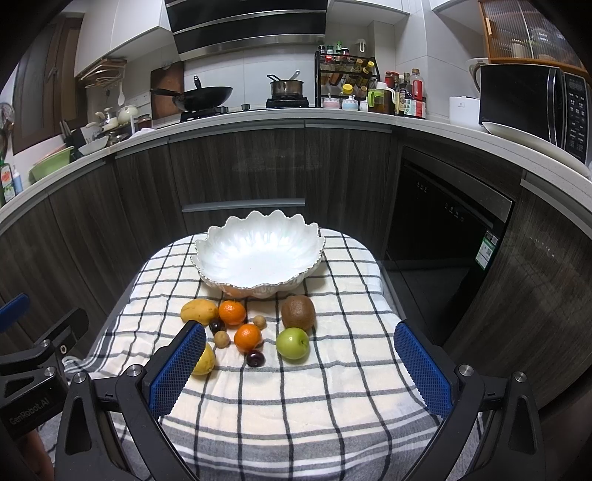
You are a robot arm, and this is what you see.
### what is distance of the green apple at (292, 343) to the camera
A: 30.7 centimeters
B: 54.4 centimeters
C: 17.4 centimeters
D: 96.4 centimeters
A

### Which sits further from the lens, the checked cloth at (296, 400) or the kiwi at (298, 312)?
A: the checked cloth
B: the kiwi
B

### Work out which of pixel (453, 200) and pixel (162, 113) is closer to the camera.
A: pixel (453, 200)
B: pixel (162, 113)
A

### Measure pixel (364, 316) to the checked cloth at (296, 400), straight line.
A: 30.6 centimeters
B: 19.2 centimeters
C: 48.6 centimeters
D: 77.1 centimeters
B

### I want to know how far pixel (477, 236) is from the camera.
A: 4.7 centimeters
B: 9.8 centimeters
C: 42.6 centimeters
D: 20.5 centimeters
C

